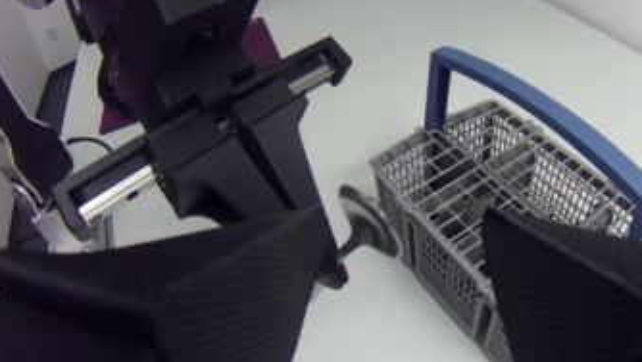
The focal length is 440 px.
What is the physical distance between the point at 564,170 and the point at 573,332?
0.992ft

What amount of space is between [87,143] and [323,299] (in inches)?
19.81

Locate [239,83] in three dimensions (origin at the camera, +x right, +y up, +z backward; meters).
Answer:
(-0.037, 0.042, -0.191)

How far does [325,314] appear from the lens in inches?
16.35

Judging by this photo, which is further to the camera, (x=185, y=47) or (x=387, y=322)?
(x=387, y=322)

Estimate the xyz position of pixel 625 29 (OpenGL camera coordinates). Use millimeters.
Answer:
(547, 260, -616)

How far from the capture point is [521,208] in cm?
31.2

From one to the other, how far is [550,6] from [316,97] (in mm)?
531

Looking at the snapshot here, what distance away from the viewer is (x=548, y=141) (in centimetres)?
34.9

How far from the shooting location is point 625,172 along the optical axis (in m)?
0.201

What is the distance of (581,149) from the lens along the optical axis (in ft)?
0.724

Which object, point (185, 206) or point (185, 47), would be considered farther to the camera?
point (185, 206)

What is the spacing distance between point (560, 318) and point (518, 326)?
1.11 inches

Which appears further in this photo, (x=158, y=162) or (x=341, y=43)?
(x=341, y=43)

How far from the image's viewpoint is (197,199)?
0.181 metres

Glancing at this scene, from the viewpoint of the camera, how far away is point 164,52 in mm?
149

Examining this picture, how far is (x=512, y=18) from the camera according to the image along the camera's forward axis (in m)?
0.735

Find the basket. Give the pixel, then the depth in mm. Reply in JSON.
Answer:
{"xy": [514, 195], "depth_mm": 318}
